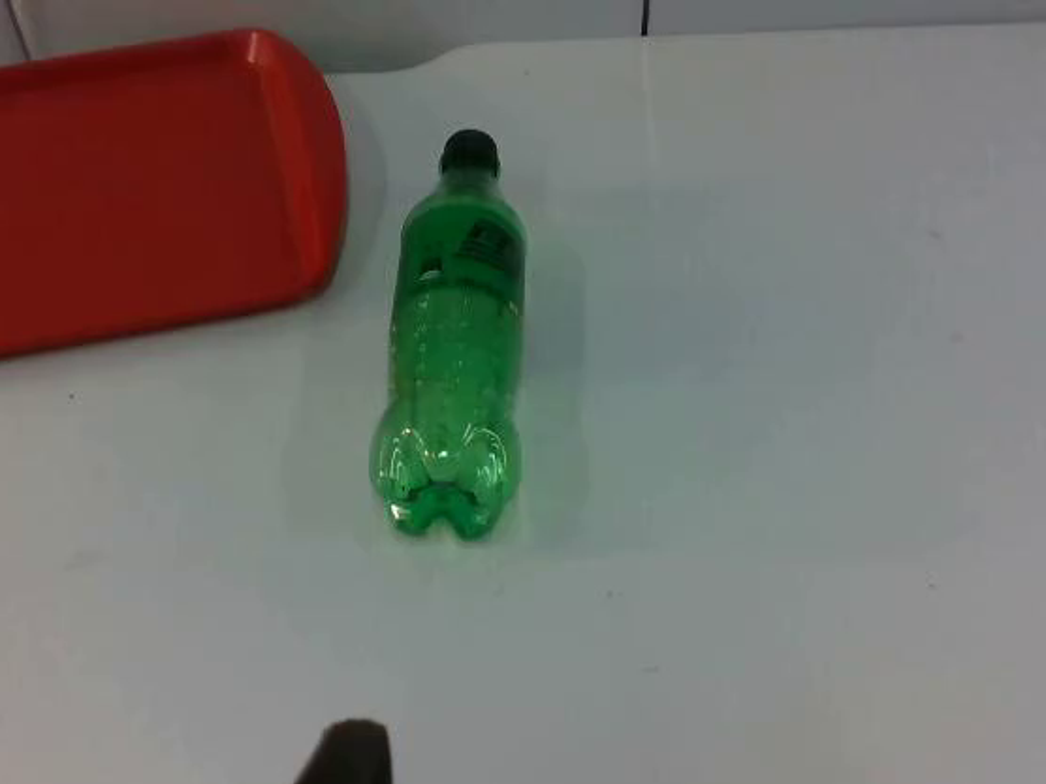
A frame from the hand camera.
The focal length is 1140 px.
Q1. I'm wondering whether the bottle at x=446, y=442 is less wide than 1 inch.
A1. Nope.

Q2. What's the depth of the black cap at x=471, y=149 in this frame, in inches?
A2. 23.4 inches.

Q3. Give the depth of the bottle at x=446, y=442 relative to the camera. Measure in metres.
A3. 0.454 metres.

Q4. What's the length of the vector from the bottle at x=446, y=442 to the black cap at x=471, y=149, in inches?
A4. 8.3 inches.

